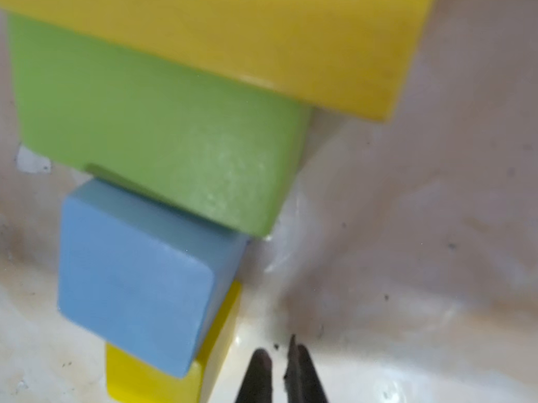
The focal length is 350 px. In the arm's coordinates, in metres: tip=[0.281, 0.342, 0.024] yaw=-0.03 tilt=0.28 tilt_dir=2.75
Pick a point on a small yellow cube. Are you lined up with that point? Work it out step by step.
Small yellow cube: at (158, 397)
Spot straight below the gripper: (287, 344)
Error right in the picture: about -0.025 m
Error up in the picture: about 0.004 m
Picture right, in the arm's axes = (cos(yaw), sin(yaw)) = (cos(-0.03), sin(-0.03)) = (1.000, -0.030)
Picture up, in the arm's axes = (-sin(yaw), cos(yaw)) = (0.030, 1.000)
Move = error right * picture right + error up * picture up = -0.025 * (1.000, -0.030) + 0.004 * (0.030, 1.000) = (-0.025, 0.005) m
New position = tip + move = (0.281, 0.342) + (-0.025, 0.005) = (0.256, 0.347) m
Distance to move = sqrt((-0.025)^2 + 0.005^2) = 0.025 m
Lined up (within 0.02 m)? 0.025 >= 0.02, so no
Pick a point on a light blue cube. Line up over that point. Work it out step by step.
Light blue cube: at (137, 267)
Spot straight below the gripper: (287, 344)
Error right in the picture: about -0.020 m
Error up in the picture: about 0.043 m
Picture right, in the arm's axes = (cos(yaw), sin(yaw)) = (cos(-0.03), sin(-0.03)) = (1.000, -0.030)
Picture up, in the arm's axes = (-sin(yaw), cos(yaw)) = (0.030, 1.000)
Move = error right * picture right + error up * picture up = -0.020 * (1.000, -0.030) + 0.043 * (0.030, 1.000) = (-0.019, 0.044) m
New position = tip + move = (0.281, 0.342) + (-0.019, 0.044) = (0.262, 0.386) m
Distance to move = sqrt((-0.019)^2 + 0.044^2) = 0.048 m
Lined up before moving (within 0.02 m)? 0.048 >= 0.02, so no
